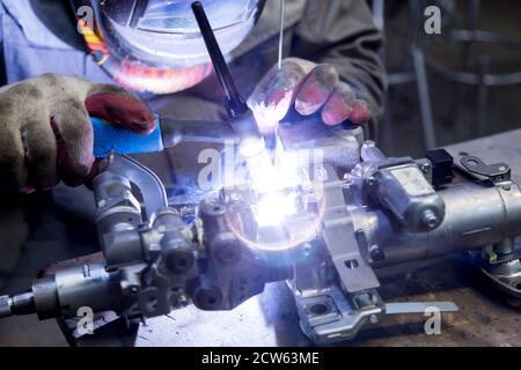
If you stretched a string from the metal bracket at (344, 239) straight to the tan leather glove at (306, 95), how long would it be?
a. 11.2 centimetres
b. 6.0 centimetres
c. 20.9 centimetres
Answer: c
What's nearer the camera in this picture, the tan leather glove at (306, 95) or the metal bracket at (344, 239)?
a. the tan leather glove
b. the metal bracket
Answer: b
From the camera, how far is pixel (266, 47)?
a. 127.3 centimetres
b. 395.9 centimetres
c. 224.5 centimetres
d. 72.2 centimetres
Answer: a
